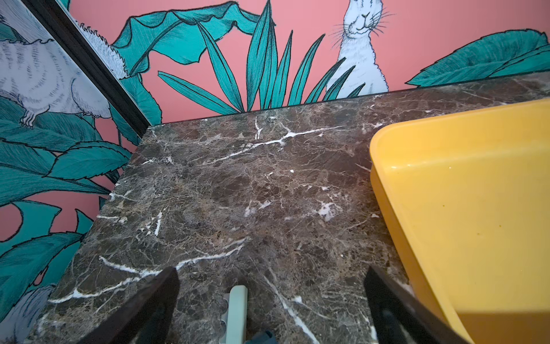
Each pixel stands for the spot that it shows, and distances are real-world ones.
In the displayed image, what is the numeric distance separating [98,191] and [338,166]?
0.484m

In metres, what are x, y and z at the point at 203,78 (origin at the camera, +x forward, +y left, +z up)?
(0.433, 0.148, 0.183)

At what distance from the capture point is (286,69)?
1.358ft

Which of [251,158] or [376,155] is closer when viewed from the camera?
[376,155]

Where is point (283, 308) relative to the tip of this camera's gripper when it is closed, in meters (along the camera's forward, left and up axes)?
(0.122, -0.015, -0.100)

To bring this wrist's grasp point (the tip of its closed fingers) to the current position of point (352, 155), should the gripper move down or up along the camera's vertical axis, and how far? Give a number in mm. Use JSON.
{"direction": "up", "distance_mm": 68}

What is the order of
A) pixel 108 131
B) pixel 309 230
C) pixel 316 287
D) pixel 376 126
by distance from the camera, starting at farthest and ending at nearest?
pixel 108 131, pixel 376 126, pixel 309 230, pixel 316 287

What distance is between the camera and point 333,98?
0.460 m

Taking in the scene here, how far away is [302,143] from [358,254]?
7.75 inches

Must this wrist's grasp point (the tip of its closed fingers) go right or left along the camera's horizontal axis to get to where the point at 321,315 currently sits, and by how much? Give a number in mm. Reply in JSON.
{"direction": "right", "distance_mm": 56}

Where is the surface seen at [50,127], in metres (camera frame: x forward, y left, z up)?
(0.335, 0.381, 0.063)

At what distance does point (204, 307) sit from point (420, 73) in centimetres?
56.2

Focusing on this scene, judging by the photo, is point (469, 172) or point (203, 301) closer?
point (203, 301)

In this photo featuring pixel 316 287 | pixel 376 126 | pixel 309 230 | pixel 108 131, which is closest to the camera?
pixel 316 287

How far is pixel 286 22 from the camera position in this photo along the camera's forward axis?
1.163 feet

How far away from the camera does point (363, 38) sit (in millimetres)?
370

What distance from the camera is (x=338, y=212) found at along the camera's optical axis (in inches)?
10.74

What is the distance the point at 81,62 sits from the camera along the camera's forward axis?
38.5 cm

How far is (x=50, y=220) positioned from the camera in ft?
1.055

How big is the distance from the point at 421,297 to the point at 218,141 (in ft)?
1.238

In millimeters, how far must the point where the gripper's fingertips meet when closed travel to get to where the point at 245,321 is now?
159

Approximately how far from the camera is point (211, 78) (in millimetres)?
432

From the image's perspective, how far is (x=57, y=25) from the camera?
34.7 cm

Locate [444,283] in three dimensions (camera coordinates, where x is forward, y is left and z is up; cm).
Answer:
(20.4, -18.4, -11.6)

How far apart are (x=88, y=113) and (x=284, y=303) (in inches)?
19.70

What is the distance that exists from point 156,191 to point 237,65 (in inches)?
11.24
